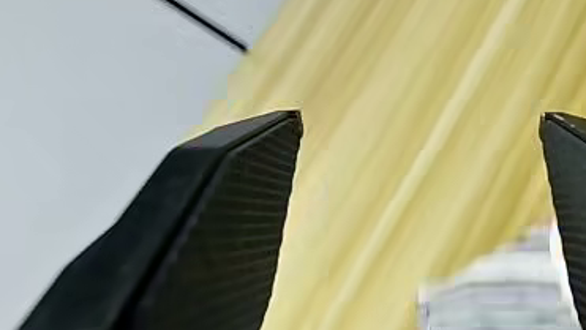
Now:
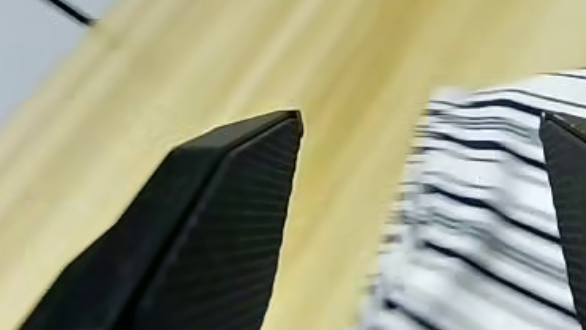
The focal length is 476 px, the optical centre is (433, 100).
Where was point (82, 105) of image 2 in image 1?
hidden
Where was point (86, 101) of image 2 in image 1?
hidden
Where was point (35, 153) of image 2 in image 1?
hidden
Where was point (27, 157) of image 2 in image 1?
hidden
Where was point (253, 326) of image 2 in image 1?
on the gripper
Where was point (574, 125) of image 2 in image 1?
on the gripper
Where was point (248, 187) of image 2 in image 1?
on the gripper
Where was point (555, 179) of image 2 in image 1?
on the gripper
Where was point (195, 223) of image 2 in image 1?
on the gripper
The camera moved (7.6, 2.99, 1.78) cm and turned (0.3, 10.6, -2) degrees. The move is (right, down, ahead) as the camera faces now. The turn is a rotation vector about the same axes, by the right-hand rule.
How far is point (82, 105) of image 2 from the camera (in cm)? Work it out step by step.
In image 1: hidden, so can't triangulate
Depth by eye ≈ 52.0 cm
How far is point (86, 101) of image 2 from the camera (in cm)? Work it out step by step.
In image 1: hidden, so can't triangulate
Depth by eye ≈ 52.3 cm
